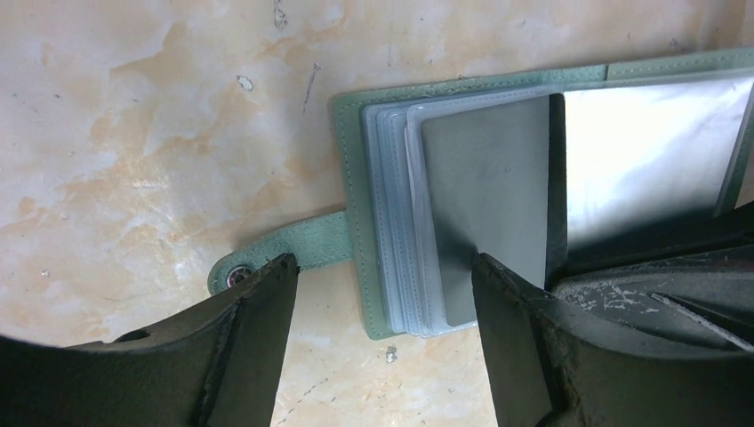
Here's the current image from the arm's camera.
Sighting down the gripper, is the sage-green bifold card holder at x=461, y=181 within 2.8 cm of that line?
no
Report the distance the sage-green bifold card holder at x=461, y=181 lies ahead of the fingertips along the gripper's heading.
roughly 1.8 cm
